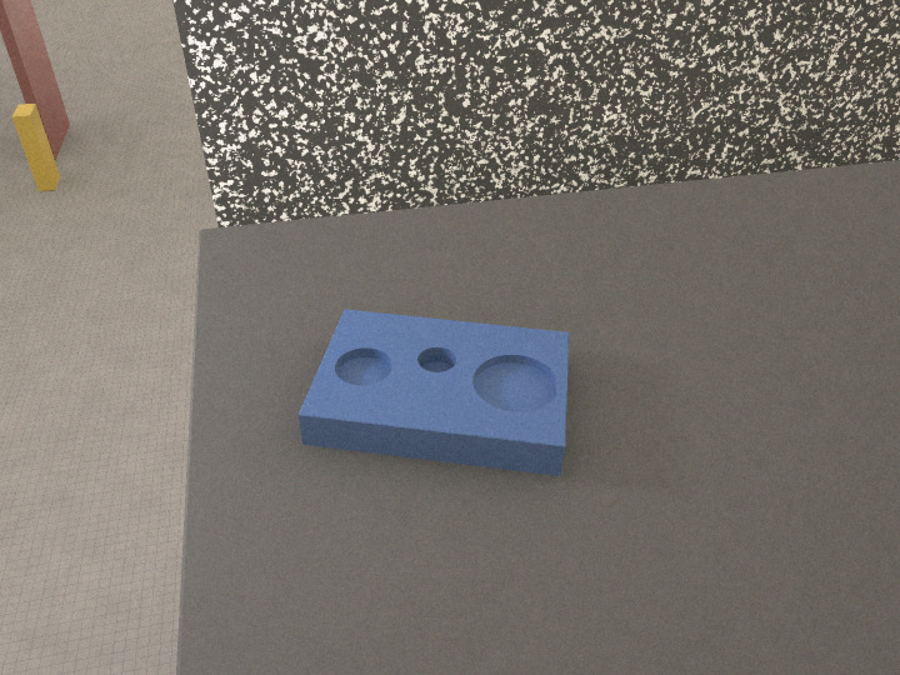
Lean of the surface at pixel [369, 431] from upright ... 0°
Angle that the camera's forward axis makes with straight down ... 51°
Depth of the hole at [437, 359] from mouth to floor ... 0.012 m
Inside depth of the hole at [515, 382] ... 0.007 m
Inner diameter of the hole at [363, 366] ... 0.035 m
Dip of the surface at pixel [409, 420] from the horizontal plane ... 1°
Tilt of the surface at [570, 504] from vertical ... 90°
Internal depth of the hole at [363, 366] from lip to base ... 0.008 m
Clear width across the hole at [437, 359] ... 0.024 m
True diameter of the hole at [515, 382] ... 0.052 m
